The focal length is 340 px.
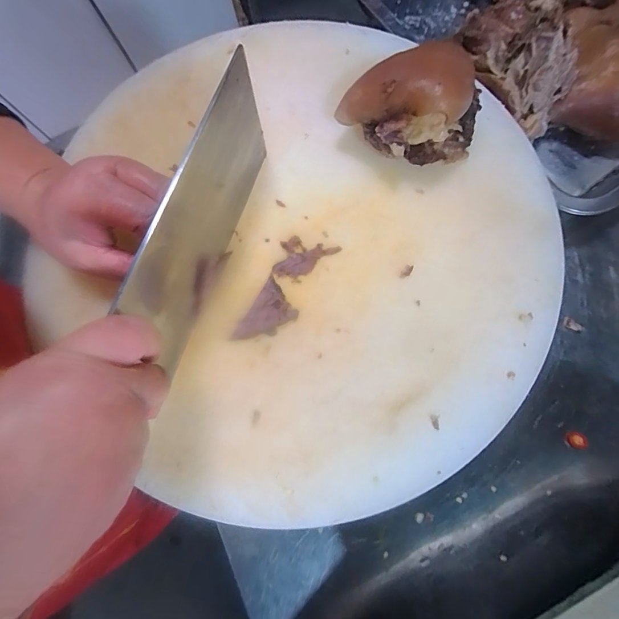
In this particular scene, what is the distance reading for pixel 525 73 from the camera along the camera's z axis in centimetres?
27.6

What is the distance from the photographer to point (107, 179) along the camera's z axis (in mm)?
183

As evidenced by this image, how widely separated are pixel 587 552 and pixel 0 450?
359 mm

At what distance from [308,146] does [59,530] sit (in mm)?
261

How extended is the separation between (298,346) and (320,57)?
23.7 centimetres

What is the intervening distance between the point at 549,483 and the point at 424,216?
0.228 meters

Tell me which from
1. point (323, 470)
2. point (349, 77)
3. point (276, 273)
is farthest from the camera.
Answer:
point (349, 77)

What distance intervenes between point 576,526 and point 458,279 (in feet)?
0.690

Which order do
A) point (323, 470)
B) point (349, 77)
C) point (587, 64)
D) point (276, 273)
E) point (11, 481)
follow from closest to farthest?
point (11, 481) < point (323, 470) < point (276, 273) < point (349, 77) < point (587, 64)

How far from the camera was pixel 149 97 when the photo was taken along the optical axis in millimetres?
279

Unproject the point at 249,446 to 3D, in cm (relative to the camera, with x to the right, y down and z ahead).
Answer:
(-3.7, 8.5, 21.3)

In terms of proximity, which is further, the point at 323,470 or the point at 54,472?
the point at 323,470

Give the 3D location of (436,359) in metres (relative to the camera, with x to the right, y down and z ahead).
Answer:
(0.080, 0.032, 0.217)

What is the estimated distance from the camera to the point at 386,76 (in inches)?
8.45

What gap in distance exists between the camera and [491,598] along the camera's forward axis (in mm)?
250

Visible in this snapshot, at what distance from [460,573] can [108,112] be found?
453mm

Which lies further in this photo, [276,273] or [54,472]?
[276,273]

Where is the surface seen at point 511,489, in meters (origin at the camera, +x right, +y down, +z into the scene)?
(0.158, 0.141, 0.267)

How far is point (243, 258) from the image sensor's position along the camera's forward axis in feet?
0.799

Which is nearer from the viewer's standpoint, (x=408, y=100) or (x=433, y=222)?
(x=408, y=100)

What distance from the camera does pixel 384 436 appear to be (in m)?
0.209

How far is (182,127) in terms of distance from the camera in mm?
275

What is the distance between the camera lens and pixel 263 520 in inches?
8.03
